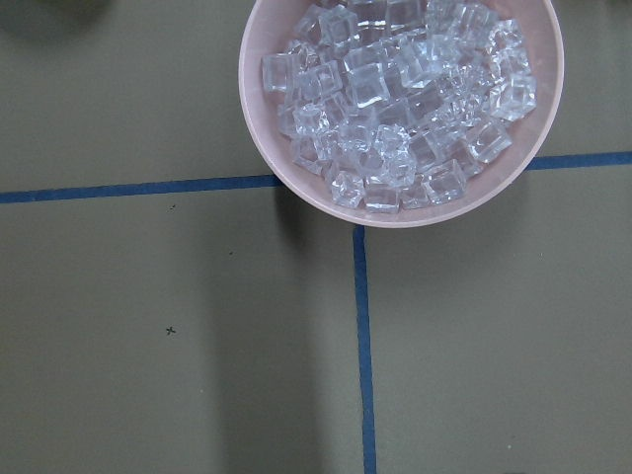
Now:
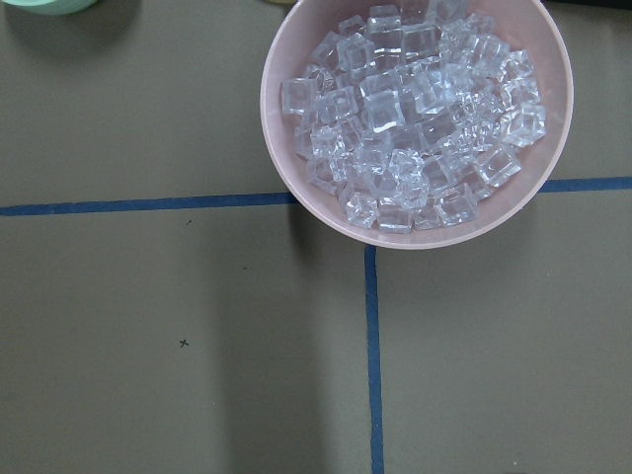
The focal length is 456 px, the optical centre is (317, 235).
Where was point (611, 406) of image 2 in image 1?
[607, 387]
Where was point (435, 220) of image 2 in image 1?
[424, 199]
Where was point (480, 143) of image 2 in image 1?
[469, 117]
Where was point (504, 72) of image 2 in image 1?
[493, 43]
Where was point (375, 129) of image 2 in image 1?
[360, 105]
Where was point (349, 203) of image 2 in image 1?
[334, 183]
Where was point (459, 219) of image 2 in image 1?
[448, 197]
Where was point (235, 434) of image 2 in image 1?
[224, 421]
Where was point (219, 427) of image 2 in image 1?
[208, 415]
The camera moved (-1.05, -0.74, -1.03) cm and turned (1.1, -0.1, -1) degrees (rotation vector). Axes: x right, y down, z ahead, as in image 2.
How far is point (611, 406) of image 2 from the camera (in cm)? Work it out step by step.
Match in image 1: (607, 387)
Lens distortion: small
With the camera's turn undone = (607, 387) rotated by (-1.1, 0.1, 1) degrees = (607, 402)
Shift in x = 607 - 611 = -4 px, too small to triangulate
Depth by eye ≈ 37.3 cm
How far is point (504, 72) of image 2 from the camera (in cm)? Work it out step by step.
Match in image 1: (493, 43)
Lens distortion: small
With the camera's turn undone = (493, 43) rotated by (-1.1, 0.1, 1) degrees = (496, 56)
Shift in y = 56 - 72 = -16 px
Pixels from centre = 56 - 235 = -179 px
Depth = (focal length * move down - pixels from centre * move ahead) / shift = (456 * (-0.74) - (-179) * (-1.03)) / (-16) = (-337.44 - 184.37) / (-16) = -521.81 / (-16) = 32.6 cm
